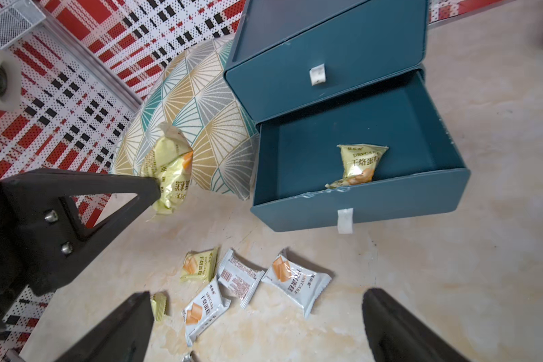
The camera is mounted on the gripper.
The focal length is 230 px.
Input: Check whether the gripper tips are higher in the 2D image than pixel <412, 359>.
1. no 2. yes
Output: 2
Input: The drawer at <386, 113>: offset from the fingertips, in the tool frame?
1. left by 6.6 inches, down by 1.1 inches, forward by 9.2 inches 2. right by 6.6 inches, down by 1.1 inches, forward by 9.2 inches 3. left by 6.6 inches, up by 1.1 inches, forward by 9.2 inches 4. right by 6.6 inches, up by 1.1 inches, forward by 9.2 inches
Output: 4
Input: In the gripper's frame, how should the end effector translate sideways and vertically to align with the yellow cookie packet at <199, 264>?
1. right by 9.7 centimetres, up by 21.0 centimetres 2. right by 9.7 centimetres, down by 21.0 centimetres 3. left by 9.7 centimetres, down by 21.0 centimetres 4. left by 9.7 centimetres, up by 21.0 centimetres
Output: 3
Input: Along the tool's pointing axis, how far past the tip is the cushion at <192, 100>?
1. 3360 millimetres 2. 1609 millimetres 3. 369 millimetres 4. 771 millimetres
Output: 3
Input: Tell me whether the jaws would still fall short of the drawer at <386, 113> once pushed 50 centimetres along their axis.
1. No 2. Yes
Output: 1
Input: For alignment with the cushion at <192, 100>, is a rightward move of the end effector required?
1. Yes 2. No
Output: 2
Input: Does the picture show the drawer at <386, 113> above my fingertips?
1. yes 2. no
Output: 1
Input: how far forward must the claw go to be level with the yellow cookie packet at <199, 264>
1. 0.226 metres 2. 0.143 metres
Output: 1
